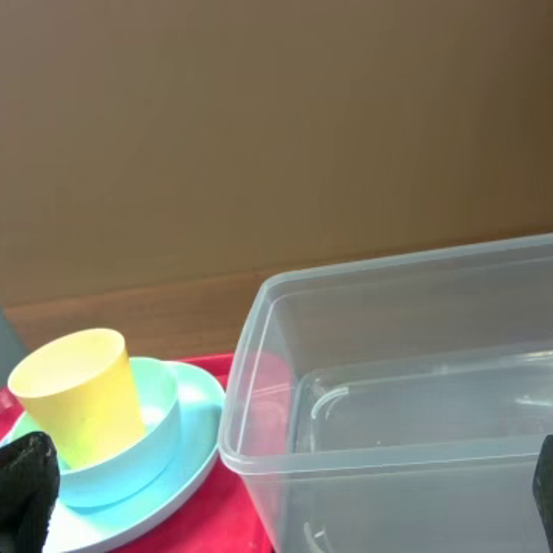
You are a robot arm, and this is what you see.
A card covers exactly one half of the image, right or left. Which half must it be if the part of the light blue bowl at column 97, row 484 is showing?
right
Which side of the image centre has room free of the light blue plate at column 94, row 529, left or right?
right
